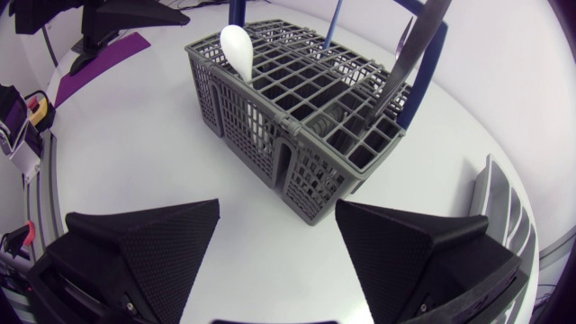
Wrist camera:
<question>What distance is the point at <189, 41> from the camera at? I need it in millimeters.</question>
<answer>447 mm</answer>
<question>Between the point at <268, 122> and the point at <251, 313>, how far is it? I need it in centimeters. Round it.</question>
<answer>18 cm</answer>
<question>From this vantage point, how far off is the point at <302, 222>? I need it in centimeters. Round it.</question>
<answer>21 cm</answer>
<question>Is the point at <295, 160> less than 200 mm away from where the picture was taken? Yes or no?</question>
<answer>Yes</answer>
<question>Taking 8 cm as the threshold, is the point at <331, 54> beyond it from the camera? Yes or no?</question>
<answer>Yes</answer>
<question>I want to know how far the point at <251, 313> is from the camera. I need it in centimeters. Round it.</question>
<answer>15 cm</answer>
